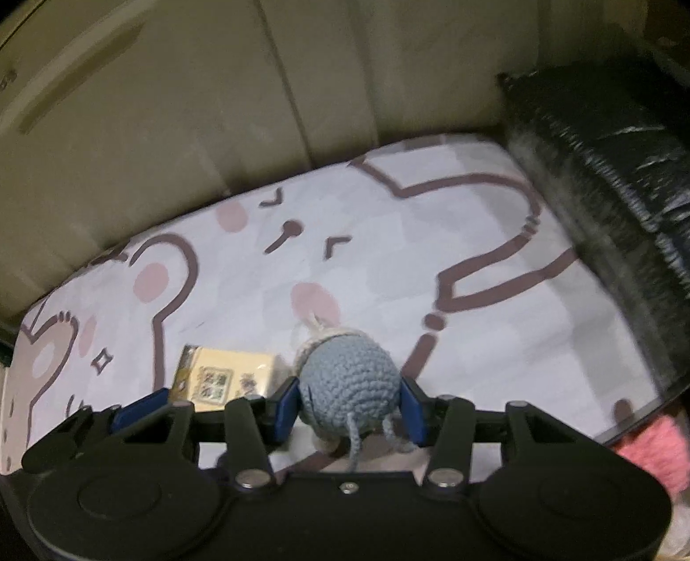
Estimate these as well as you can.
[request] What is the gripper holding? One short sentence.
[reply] It is holding a round, grey crocheted item.
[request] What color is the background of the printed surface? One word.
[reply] White
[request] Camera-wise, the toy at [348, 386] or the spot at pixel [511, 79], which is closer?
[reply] toy at [348, 386]
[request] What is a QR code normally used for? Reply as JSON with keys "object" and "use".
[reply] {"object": "QR code", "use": "scanning to get information or open a link"}
